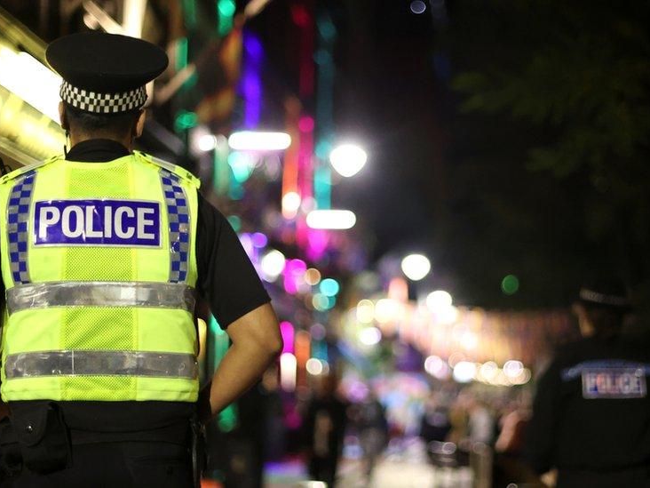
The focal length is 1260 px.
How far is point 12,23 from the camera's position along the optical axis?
815cm

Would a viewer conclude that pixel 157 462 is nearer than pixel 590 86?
Yes

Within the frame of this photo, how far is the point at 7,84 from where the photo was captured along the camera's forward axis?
7.85m

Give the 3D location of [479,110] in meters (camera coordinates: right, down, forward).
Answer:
(1.86, -1.61, 15.20)

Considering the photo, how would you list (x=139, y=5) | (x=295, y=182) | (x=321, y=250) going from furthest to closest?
(x=321, y=250)
(x=295, y=182)
(x=139, y=5)

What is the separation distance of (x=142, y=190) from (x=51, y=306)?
383mm

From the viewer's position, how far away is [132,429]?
10.0 feet

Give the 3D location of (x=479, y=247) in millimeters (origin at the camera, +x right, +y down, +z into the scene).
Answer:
(3390, 78, 27753)

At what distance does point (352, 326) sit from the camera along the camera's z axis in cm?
5614

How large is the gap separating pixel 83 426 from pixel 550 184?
21.8 m

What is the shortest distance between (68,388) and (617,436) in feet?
12.5

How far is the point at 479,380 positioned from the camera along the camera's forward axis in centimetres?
7465

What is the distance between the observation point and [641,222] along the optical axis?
21.9m

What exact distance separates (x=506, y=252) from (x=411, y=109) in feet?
133

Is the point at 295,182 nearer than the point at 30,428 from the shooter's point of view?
No

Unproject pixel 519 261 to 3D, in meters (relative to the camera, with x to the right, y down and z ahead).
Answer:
(4.01, 0.37, 26.07)

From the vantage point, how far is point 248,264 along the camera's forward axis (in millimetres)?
3223

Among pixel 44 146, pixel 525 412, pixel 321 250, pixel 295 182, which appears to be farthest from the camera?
pixel 321 250

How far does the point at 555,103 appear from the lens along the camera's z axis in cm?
1360

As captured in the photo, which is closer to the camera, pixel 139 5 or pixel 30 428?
pixel 30 428

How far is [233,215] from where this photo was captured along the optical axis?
71.7 feet

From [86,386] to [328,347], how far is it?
43964 millimetres

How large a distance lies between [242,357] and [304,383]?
114 ft
